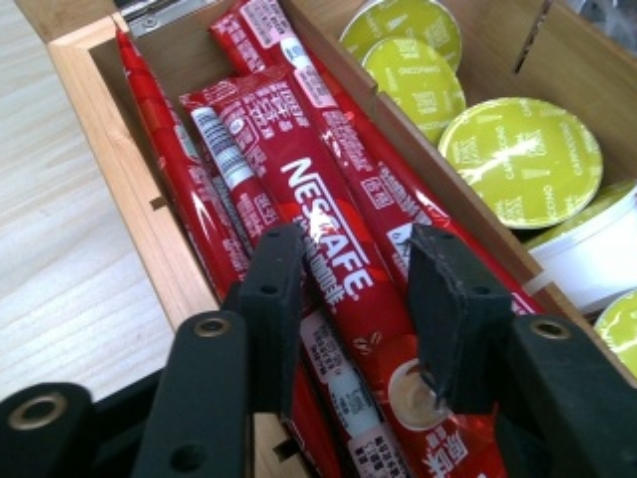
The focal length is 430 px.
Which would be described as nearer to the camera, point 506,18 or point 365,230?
point 365,230

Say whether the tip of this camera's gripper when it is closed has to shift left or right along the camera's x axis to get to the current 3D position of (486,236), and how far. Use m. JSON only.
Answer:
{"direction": "right", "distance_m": 0.033}

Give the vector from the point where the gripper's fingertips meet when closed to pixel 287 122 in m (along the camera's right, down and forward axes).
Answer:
(-0.019, -0.041, 0.012)

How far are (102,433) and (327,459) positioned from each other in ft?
0.15

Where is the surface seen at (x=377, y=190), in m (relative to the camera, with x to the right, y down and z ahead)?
(0.016, -0.013, 0.119)

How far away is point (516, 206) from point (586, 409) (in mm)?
101

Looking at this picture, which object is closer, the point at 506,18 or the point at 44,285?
the point at 506,18

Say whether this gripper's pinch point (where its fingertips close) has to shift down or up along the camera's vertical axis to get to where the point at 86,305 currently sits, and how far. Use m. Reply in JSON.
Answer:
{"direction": "down", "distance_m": 0.021}

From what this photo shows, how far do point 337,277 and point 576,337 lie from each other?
0.165 ft

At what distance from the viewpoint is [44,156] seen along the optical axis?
219 millimetres

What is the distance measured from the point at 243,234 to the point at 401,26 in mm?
110

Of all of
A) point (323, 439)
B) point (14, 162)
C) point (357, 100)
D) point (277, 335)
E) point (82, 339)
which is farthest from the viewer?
point (14, 162)

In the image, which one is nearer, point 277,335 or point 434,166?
point 277,335

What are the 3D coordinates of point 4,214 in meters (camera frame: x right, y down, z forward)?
(-0.151, -0.012, 0.207)

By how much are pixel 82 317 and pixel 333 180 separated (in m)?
0.13

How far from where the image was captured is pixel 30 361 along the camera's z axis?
0.18 metres

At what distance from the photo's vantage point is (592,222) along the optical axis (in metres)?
0.12

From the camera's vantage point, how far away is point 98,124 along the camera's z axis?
13.0 cm

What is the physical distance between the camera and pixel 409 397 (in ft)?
0.28

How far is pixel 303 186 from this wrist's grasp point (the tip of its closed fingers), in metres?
0.03

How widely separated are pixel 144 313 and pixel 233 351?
0.14m

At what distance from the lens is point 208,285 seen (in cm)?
10.7

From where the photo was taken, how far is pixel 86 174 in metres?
0.21

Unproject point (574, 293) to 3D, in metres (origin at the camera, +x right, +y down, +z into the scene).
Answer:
(0.077, 0.017, 0.129)

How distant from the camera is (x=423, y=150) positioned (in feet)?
0.40

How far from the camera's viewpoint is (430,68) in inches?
6.61

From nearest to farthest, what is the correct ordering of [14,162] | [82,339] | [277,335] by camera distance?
[277,335] < [82,339] < [14,162]
